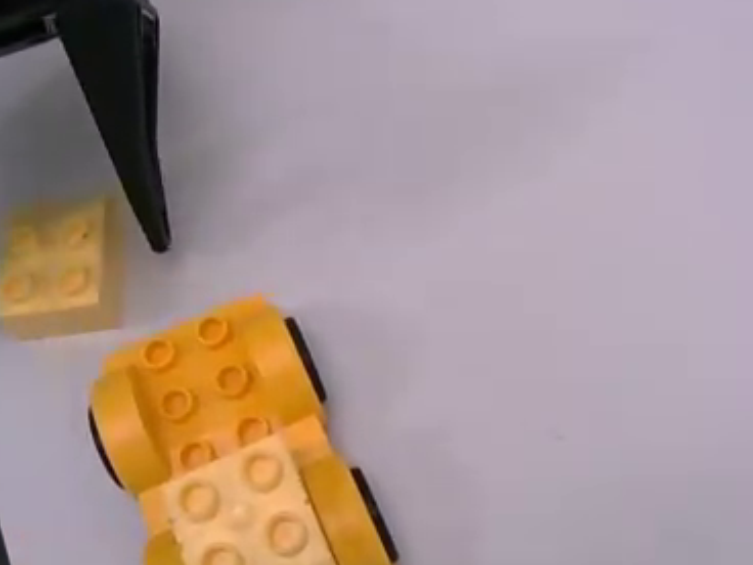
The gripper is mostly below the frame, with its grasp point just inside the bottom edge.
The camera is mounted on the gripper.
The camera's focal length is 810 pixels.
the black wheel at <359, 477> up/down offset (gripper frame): down by 6.9 centimetres
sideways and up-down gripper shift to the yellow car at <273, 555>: left by 2.9 centimetres, down by 6.9 centimetres
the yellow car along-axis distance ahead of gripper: 6.5 centimetres
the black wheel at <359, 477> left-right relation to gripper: left
